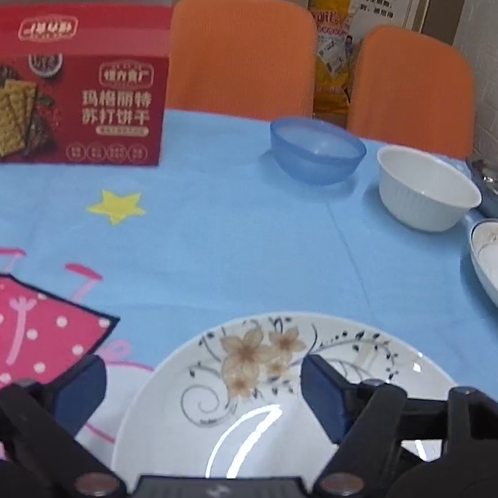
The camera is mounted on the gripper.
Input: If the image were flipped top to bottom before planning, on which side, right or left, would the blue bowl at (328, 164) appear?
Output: right
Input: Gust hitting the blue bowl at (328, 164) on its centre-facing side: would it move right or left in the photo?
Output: right
